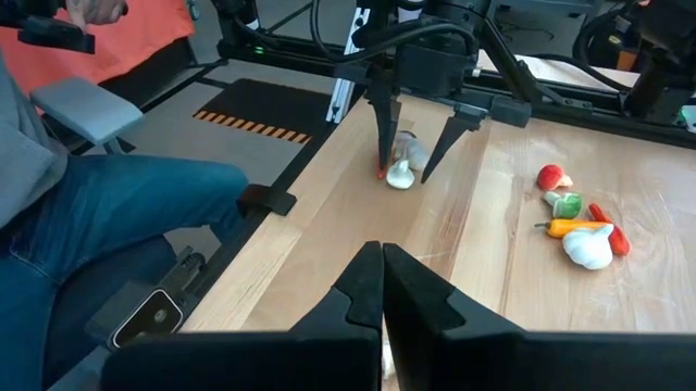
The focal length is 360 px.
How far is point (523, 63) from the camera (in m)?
0.434
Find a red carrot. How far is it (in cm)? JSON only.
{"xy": [620, 243], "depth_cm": 30.8}
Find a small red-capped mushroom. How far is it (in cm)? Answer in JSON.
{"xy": [551, 178], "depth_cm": 35.8}
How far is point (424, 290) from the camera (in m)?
0.074
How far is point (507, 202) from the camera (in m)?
0.359
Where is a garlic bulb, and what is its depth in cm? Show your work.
Pixel: (585, 242)
Opposite edges: (586, 228), (592, 270)
Apparent size = sqrt((592 - 586)^2 + (270 - 228)^2) = 42 px
True size ≈ 3.5 cm
Distance from the camera = focal length * true size / apparent size = 360 * 3.5 / 42 = 30.0 cm
